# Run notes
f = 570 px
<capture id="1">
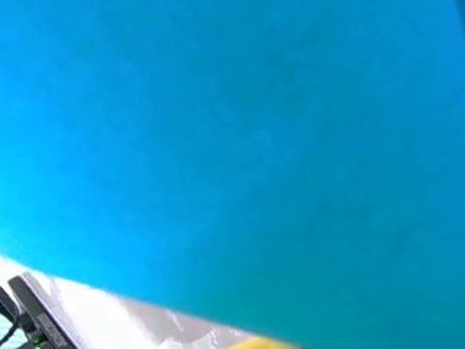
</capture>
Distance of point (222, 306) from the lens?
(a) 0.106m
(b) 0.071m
(b) 0.071m
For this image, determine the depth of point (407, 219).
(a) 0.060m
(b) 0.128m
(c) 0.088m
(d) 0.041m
(a) 0.060m
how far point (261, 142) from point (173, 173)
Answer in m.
0.011m.
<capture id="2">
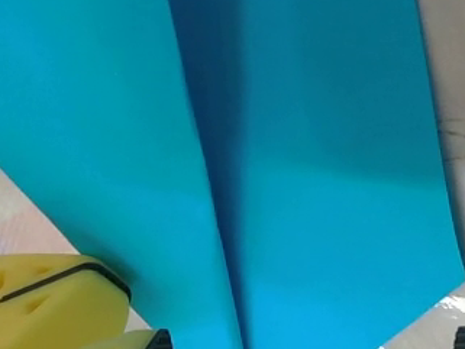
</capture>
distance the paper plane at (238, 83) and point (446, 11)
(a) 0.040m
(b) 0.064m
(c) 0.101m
(a) 0.040m
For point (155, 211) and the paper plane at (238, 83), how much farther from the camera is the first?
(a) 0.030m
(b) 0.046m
(a) 0.030m
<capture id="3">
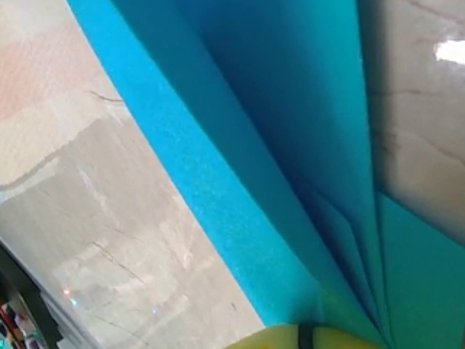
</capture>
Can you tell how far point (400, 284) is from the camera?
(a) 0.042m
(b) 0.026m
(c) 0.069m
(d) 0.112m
(c) 0.069m
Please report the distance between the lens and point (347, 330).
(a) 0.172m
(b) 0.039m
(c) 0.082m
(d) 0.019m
(c) 0.082m
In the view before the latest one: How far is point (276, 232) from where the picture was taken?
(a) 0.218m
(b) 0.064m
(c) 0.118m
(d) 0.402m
(c) 0.118m
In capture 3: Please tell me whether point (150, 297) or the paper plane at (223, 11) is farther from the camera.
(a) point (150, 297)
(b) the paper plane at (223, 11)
(a) point (150, 297)
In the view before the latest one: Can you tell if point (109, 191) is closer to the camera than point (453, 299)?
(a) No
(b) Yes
(a) No
